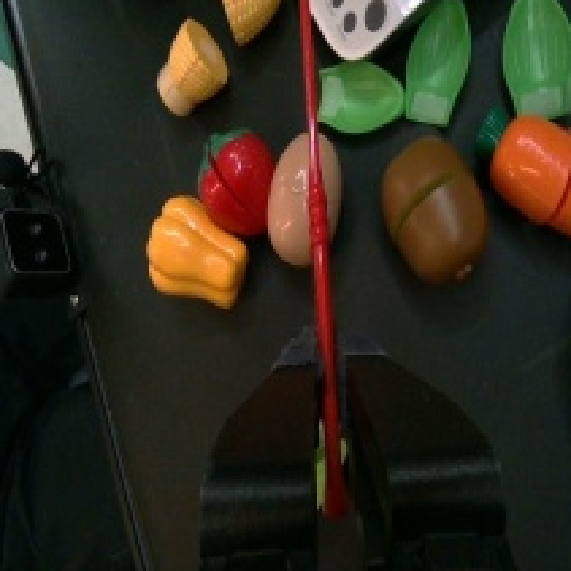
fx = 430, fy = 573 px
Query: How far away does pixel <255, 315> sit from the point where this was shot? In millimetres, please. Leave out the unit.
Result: 286
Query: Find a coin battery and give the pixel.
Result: no coin battery in this image
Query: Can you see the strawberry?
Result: yes
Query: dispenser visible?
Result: no
